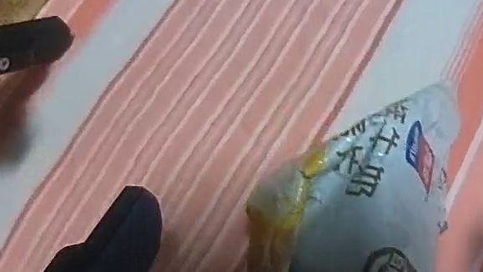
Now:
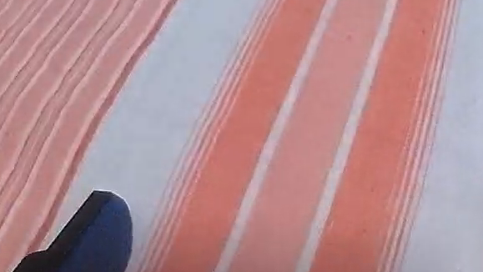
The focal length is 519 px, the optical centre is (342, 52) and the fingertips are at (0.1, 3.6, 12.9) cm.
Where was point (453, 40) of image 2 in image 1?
out of view
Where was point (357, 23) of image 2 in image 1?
out of view
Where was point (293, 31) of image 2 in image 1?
[463, 120]
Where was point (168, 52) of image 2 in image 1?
[353, 126]
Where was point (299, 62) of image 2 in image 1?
[467, 151]
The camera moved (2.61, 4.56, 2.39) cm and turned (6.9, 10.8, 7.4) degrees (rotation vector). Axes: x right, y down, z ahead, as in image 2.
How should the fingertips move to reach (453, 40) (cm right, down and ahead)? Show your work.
In image 1: out of view, so can't triangulate
Depth ≈ 14.3 cm
Right of the camera = (x - centre x) * depth / focal length = (453 - 342) * 14.3 / 519 = 3.1 cm
Down from the camera = (y - centre y) * depth / focal length = (40 - 52) * 14.3 / 519 = -0.3 cm
Offset = (right, down, depth) - fingertips = (3.1, -0.3, 14.3) - (0.1, 3.6, 12.9) = (3.0, -3.9, 1.4) cm
Between the fingers? no
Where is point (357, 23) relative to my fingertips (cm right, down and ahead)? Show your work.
In image 1: out of view, so can't triangulate
Depth ≈ 14.6 cm
Right of the camera = (x - centre x) * depth / focal length = (357 - 342) * 14.6 / 519 = 0.4 cm
Down from the camera = (y - centre y) * depth / focal length = (23 - 52) * 14.6 / 519 = -0.8 cm
Offset = (right, down, depth) - fingertips = (0.4, -0.8, 14.6) - (0.1, 3.6, 12.9) = (0.3, -4.4, 1.7) cm
Between the fingers? no
